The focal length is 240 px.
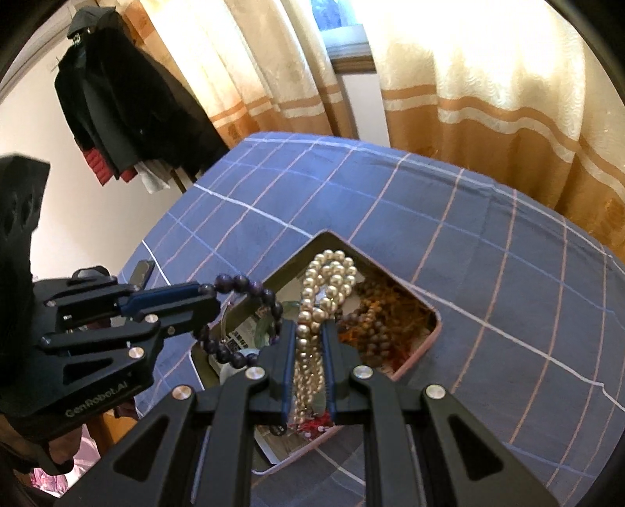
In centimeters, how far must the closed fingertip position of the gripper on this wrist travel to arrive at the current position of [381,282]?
11.0

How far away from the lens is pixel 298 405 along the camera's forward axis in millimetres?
122

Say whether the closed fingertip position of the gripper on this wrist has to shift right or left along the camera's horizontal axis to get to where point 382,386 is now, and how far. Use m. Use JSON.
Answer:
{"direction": "right", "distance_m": 0.024}

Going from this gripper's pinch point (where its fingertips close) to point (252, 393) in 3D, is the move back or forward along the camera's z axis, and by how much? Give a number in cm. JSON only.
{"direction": "back", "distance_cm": 5.8}

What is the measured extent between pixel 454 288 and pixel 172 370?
1.145 feet

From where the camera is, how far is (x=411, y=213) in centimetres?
26.8

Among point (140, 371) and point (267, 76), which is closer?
point (140, 371)

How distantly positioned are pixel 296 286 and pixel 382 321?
4.16 inches

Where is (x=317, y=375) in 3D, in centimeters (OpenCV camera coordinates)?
(0.7, 6.4, 13.0)

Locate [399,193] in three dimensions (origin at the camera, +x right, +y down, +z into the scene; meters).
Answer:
(0.122, -0.095, 0.288)

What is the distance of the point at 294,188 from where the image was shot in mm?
362

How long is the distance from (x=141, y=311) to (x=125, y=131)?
99.6 cm

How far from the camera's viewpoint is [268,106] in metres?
0.814

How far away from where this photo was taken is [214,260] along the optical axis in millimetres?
339

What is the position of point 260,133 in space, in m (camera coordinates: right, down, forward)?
(-0.119, -0.344, 0.549)

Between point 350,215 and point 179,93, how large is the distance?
1.060 metres

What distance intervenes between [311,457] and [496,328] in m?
0.212

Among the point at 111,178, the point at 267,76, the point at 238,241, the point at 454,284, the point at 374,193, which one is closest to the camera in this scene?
the point at 454,284

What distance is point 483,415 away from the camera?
0.435 ft

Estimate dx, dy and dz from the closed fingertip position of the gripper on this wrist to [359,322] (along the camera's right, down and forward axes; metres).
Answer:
(0.044, 0.011, 0.065)

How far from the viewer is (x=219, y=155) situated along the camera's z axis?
40.61 inches

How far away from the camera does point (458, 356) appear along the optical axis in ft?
0.567

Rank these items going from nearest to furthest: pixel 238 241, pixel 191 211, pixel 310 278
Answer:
pixel 310 278, pixel 238 241, pixel 191 211

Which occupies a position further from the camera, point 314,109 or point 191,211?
point 314,109

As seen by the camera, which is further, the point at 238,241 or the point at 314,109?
the point at 314,109

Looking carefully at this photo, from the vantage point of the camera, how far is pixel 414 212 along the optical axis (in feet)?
0.875

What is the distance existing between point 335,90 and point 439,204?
61.4cm
